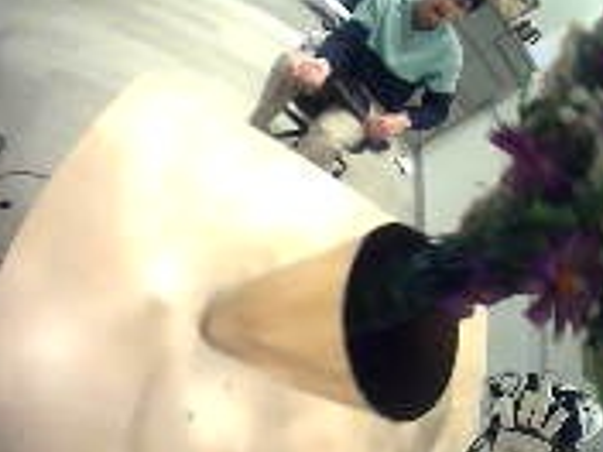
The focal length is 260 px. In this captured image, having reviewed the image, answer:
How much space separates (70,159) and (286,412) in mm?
476

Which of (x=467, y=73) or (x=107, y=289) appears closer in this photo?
(x=107, y=289)

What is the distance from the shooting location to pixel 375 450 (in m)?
0.38

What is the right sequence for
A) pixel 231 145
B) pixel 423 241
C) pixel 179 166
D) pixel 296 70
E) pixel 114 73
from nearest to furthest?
pixel 423 241 < pixel 179 166 < pixel 231 145 < pixel 296 70 < pixel 114 73

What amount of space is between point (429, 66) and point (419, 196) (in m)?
1.39

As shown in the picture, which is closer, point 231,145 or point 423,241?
point 423,241

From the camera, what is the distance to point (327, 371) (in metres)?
0.10

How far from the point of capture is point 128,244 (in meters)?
0.28

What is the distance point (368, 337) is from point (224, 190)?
0.30 m

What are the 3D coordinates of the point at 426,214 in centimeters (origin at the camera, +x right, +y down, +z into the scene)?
(99.4, -10.9, 194.5)

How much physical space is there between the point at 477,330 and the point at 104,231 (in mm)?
1043

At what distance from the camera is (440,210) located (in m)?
1.85

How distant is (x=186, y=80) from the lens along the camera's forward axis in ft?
4.10

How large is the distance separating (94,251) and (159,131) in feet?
0.67

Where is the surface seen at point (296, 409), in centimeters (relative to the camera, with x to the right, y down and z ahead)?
(-0.5, 27.6, 32.9)

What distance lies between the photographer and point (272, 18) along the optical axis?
6.315 ft

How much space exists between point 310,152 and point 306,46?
148.0cm

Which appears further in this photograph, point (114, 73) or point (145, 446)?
point (114, 73)

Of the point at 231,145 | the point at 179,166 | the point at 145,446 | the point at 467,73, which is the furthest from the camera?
the point at 467,73

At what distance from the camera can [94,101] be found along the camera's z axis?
0.91 meters

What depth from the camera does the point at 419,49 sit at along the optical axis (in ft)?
2.69

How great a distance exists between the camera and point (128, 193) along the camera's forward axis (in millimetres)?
298

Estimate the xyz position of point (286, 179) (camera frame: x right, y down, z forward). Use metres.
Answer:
(-0.027, -0.083, 0.455)
